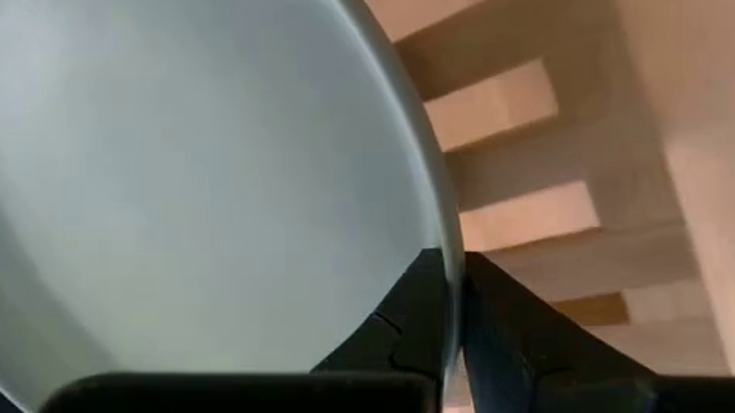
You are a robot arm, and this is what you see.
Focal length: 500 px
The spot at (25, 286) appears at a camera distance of 18.0 centimeters.
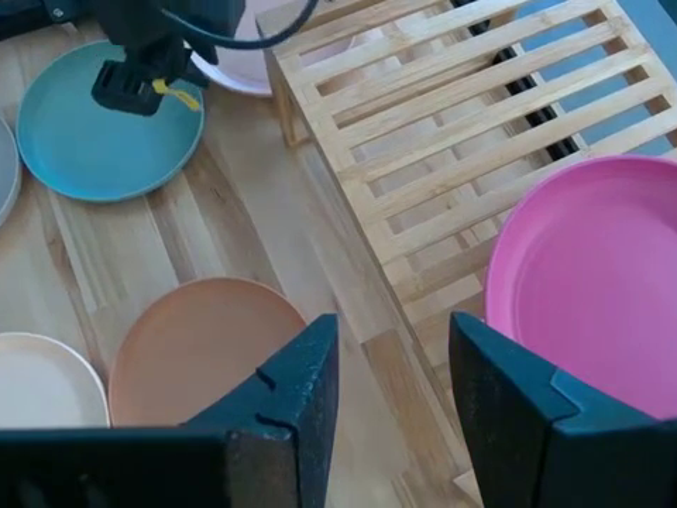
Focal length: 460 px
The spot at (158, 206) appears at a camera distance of 47.0 centimeters.
